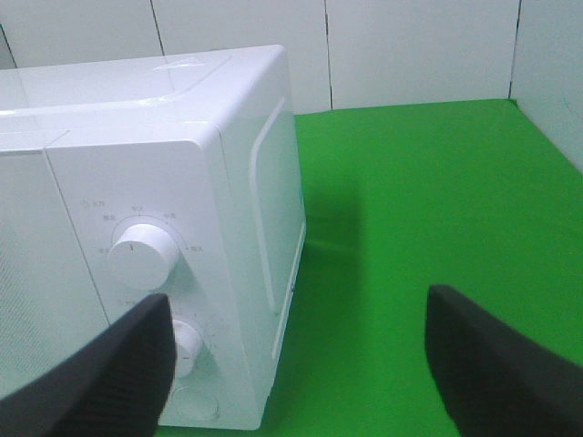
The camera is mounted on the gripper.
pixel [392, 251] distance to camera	53.3 cm
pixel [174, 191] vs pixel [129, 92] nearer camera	pixel [174, 191]
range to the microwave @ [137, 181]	25.6 cm
